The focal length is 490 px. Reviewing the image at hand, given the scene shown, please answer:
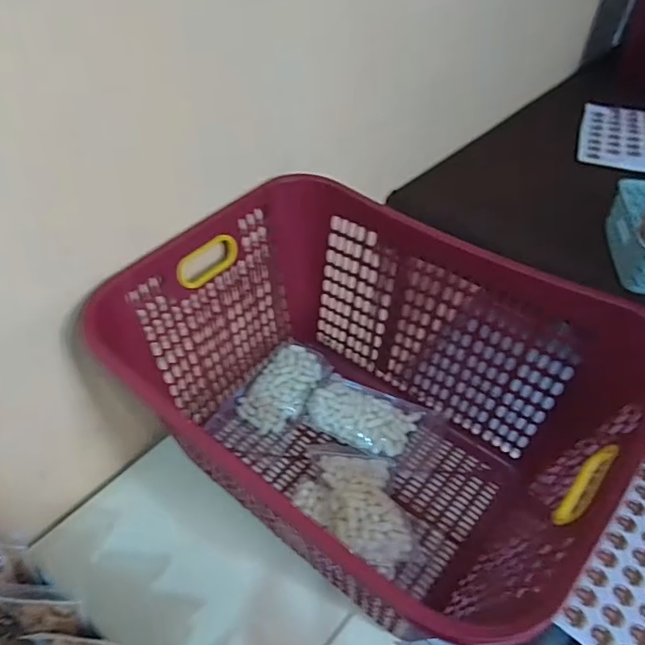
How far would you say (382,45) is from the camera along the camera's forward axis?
0.871m

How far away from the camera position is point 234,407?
0.818 meters

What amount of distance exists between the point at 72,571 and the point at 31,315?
1.170ft

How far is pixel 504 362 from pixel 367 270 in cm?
24.0

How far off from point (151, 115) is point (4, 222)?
25.7 cm

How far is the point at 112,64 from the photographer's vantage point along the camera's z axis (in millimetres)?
679

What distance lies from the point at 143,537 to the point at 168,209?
0.491 meters

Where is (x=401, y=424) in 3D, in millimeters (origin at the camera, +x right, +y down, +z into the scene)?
(124, 169, 781)

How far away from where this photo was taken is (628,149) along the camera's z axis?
1.216m

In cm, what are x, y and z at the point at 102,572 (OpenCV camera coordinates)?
(-30.4, 34.4, 60.8)

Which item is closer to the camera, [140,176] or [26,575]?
[26,575]

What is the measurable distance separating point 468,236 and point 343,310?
0.375m

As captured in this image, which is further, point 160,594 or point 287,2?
point 287,2

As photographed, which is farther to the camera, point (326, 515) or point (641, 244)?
point (641, 244)

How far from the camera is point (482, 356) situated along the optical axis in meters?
0.714

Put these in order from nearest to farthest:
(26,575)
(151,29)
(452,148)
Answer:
1. (26,575)
2. (151,29)
3. (452,148)

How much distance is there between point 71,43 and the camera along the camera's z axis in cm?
64.3

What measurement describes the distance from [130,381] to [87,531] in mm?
321

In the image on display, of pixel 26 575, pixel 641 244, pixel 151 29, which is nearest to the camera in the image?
pixel 26 575

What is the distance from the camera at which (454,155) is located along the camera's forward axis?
1.299 meters

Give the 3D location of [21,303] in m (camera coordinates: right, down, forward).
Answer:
(-0.395, -0.022, 0.619)

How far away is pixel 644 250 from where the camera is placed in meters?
0.800

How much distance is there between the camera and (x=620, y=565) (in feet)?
2.461
